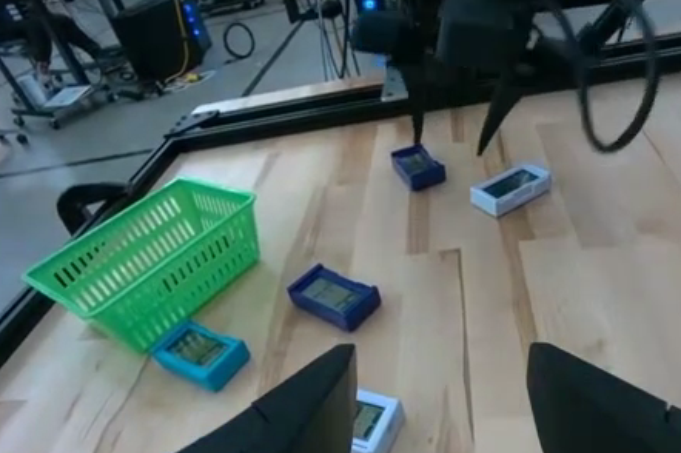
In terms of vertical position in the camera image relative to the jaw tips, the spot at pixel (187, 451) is further down.
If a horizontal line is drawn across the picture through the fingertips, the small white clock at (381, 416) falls below it.
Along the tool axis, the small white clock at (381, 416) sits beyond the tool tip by 12.9 cm.
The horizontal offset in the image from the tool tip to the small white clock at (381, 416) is 2.1 cm left.
